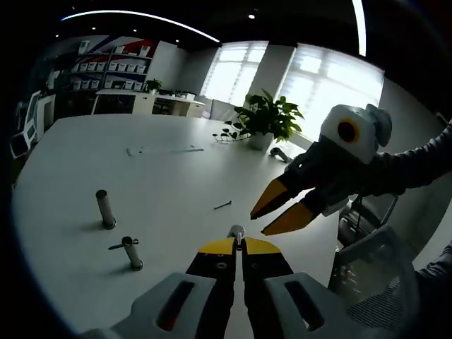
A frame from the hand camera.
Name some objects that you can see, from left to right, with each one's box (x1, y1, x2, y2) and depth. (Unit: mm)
- white cabinet: [132, 93, 155, 114], 2171 mm
- potted green plant: [145, 78, 162, 94], 2403 mm
- white cabinet: [186, 102, 205, 117], 3042 mm
- potted green plant: [213, 90, 303, 151], 783 mm

